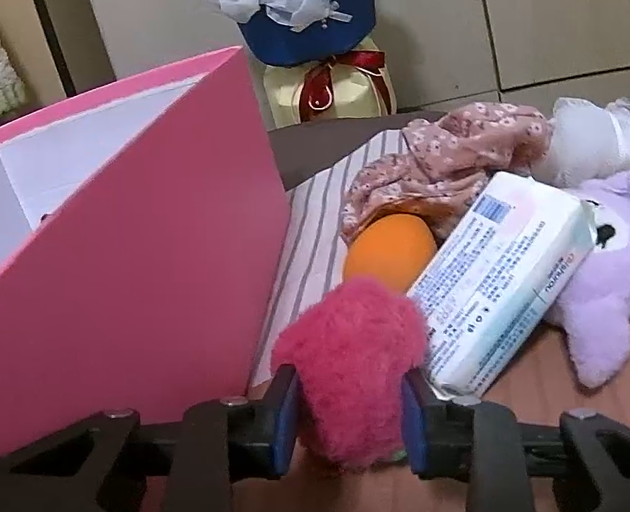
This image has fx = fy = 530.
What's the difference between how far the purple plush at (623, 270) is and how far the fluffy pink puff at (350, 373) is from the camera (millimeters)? 23 mm.
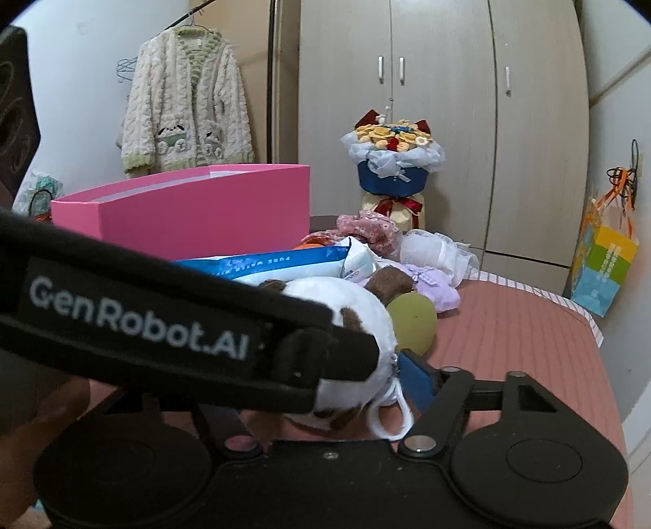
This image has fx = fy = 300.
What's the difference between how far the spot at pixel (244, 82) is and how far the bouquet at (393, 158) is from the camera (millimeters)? 412 mm.
